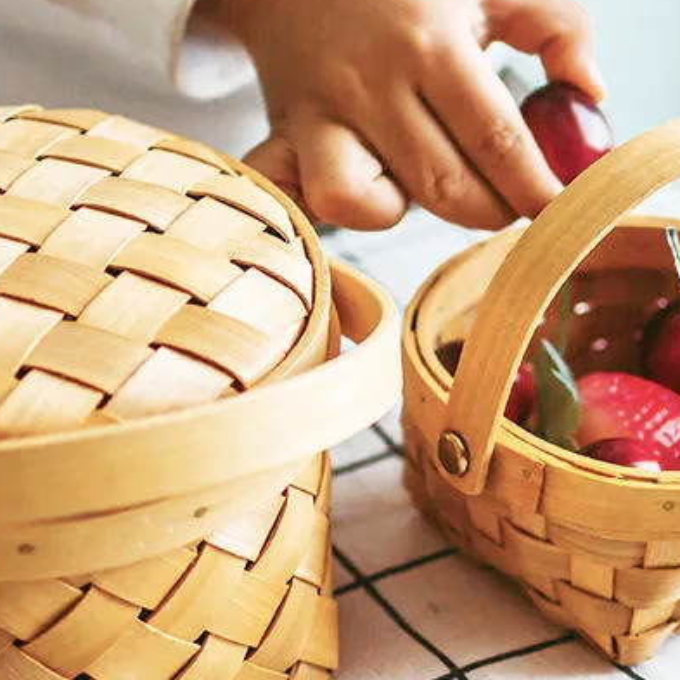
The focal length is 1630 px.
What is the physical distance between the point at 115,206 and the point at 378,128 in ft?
0.45

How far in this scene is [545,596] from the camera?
556 millimetres

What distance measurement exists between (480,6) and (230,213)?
16cm

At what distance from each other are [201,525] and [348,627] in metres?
0.13

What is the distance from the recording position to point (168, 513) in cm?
44

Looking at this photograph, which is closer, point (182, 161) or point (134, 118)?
point (182, 161)

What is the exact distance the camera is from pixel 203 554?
0.47 m

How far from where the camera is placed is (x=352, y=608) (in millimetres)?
577

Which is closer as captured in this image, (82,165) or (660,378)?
(82,165)

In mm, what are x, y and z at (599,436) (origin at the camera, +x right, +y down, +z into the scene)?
(85, 32, 547)

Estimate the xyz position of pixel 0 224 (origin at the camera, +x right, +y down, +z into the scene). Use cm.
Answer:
(-10, -3, 46)

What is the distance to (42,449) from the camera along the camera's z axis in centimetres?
41

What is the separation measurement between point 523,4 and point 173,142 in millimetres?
147

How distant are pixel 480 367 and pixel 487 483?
0.15ft

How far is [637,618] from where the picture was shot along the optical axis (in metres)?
0.54

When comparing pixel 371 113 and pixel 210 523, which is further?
pixel 371 113

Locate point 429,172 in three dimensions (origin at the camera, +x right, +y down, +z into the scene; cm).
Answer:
(3, -6, 57)

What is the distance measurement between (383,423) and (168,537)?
23cm

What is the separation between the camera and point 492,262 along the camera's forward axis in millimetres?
606

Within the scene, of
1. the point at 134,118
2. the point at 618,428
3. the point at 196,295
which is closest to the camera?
the point at 196,295

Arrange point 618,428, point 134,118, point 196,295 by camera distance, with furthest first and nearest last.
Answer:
point 134,118 → point 618,428 → point 196,295

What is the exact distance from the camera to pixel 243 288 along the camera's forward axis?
463 mm

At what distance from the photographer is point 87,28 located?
75 centimetres
